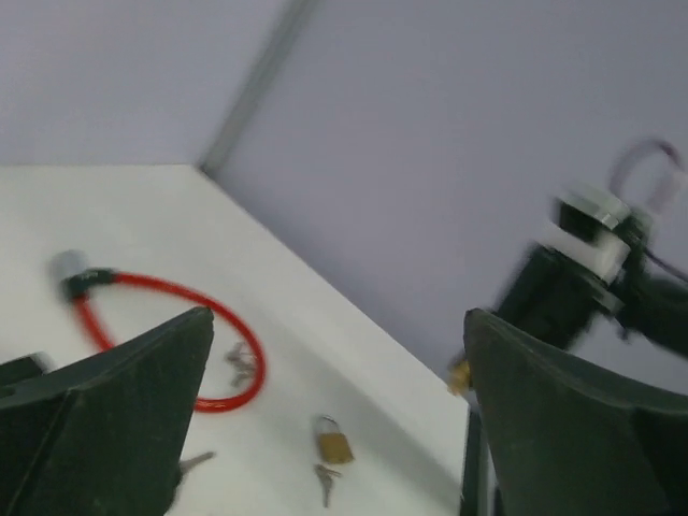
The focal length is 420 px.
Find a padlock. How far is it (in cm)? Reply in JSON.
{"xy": [333, 445], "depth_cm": 44.9}
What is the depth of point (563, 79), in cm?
65.1
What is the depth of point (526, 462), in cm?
10.0
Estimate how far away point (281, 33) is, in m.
0.753
